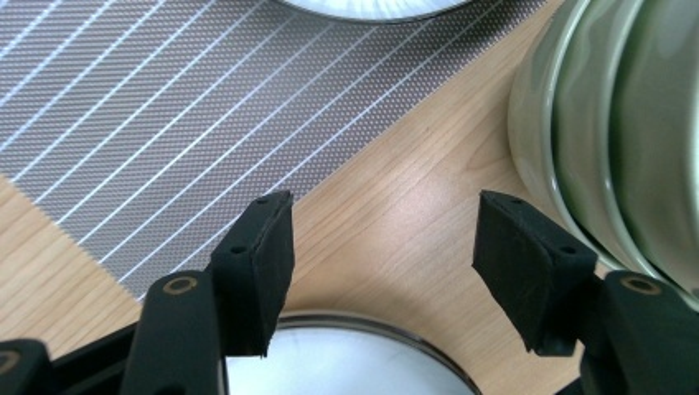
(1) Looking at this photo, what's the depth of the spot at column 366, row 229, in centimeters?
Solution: The depth is 17.7 centimeters.
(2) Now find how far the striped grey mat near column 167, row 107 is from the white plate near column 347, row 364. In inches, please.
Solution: 5.8 inches or so.
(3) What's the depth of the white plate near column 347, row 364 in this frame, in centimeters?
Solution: I'd say 17.8 centimeters.
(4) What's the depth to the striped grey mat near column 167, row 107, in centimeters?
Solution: I'd say 15.9 centimeters.
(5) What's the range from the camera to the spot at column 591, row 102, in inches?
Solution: Depth: 3.5 inches.
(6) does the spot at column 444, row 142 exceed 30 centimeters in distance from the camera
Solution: nope
